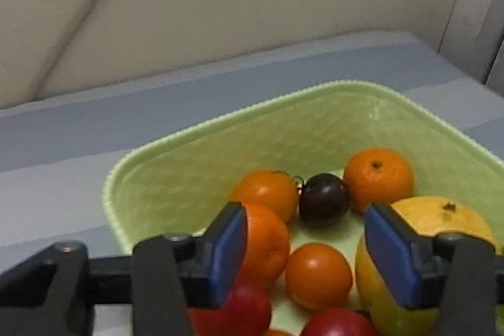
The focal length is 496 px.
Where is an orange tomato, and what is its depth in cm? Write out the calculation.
Location: (317, 275)
Edge pixels: (283, 286), (352, 268)
Apparent size = √((352 - 283)² + (286 - 268)²) = 71 px
Real size ≈ 2.8 cm
Distance from the camera = focal length · real size / apparent size = 496 · 2.8 / 71 = 19.6 cm
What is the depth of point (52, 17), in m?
0.29
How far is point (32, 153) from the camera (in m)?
0.26
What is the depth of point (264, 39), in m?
0.40
